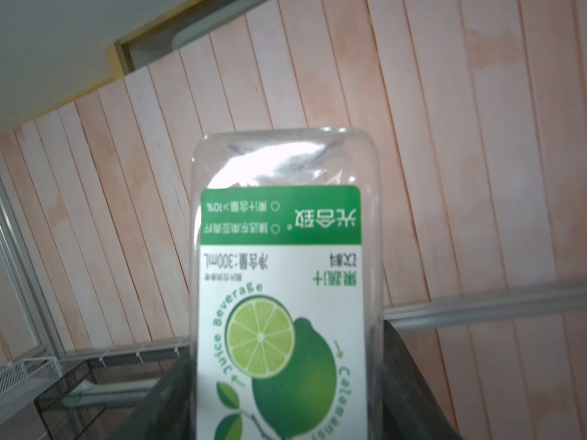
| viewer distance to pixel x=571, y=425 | 44.4 centimeters |
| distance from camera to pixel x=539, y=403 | 44.9 centimeters |
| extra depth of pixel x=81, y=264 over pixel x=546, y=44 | 23.3 centimeters |
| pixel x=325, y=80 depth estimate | 43.4 centimeters |
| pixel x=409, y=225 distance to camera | 44.5 centimeters |
